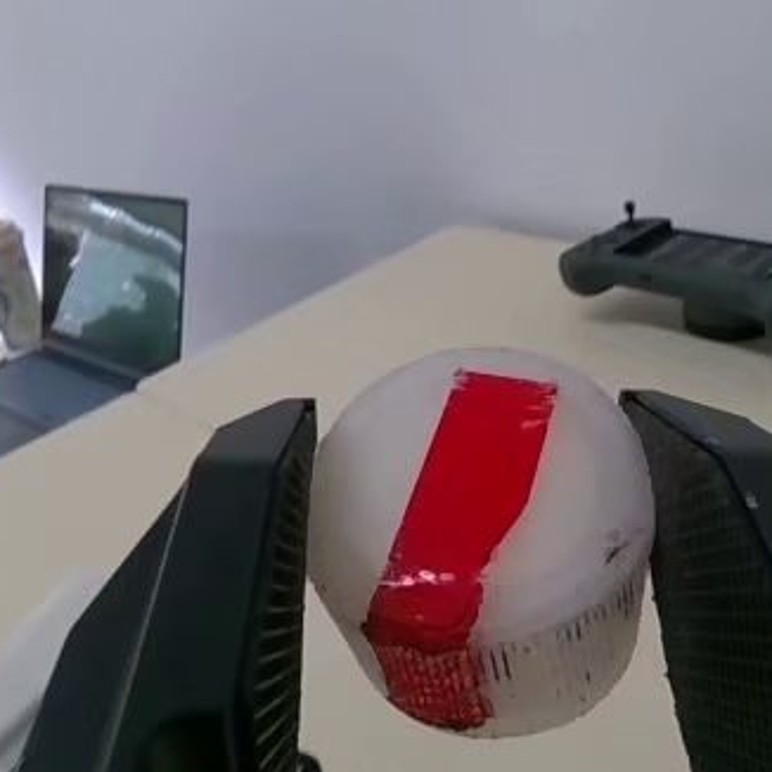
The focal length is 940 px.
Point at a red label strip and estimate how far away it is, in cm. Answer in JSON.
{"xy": [467, 503], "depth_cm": 8.3}
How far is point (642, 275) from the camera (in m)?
0.641
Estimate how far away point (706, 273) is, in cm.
61.3
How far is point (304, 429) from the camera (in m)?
0.088
